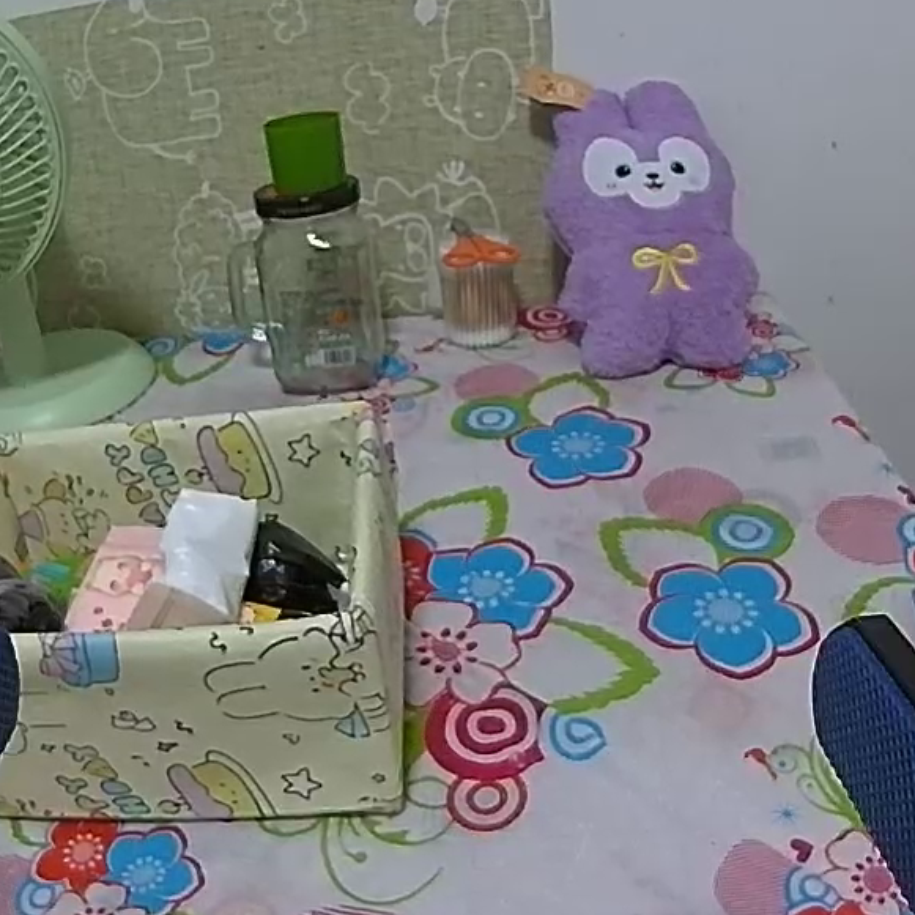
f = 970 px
Operator: Versus the box at pixel (x=284, y=714), is the purple plush toy at pixel (x=660, y=281) closer or farther in camera depth?
(a) closer
(b) farther
Robot: (b)
Operator: Could you work out how the green cap at pixel (x=303, y=145) must move to reach the purple plush toy at pixel (x=660, y=281), in terms of the camera's left/right, up/down and forward/back?
(a) right 23.2 centimetres, up 8.6 centimetres, forward 1.0 centimetres
(b) left 23.2 centimetres, down 8.6 centimetres, forward 1.0 centimetres
(c) right 23.2 centimetres, down 8.6 centimetres, forward 1.0 centimetres
(d) left 23.2 centimetres, up 8.6 centimetres, forward 1.0 centimetres
Robot: (c)
Operator: At a 9 centimetres opening, is the purple plush toy at pixel (x=660, y=281) narrow enough for the gripper fingers?
(a) Yes
(b) No
Robot: (b)
Operator: Is the box at pixel (x=284, y=714) found to the left or right of the purple plush toy at pixel (x=660, y=281) in this wrist-cam image?
(a) left
(b) right
Robot: (a)
Operator: Up or down: where is the box at pixel (x=284, y=714) in the image relative to the purple plush toy at pixel (x=660, y=281)?
(a) up
(b) down
Robot: (b)
